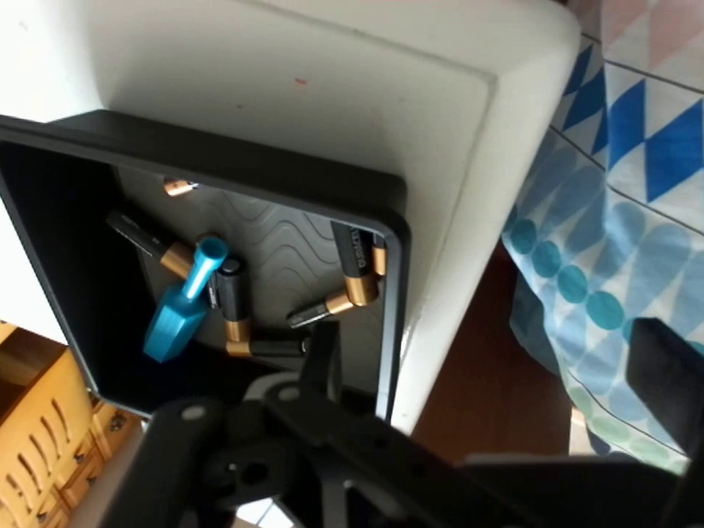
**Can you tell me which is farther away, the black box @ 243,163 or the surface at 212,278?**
the surface at 212,278

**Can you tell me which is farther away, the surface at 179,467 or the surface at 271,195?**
the surface at 271,195

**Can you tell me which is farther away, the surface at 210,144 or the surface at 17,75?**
the surface at 17,75

